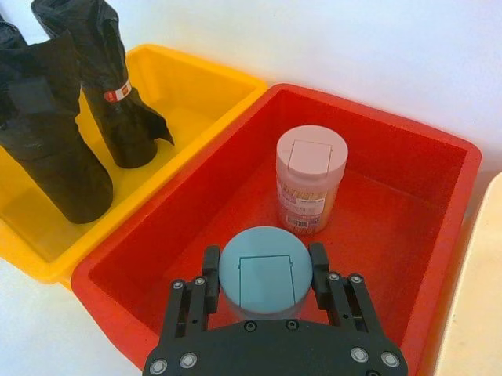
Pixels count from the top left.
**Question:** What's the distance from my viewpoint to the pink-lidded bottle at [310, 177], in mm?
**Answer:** 204 mm.

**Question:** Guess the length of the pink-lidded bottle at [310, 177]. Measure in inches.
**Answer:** Roughly 3 in at its longest.

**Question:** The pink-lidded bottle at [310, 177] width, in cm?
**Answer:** 5 cm, roughly.

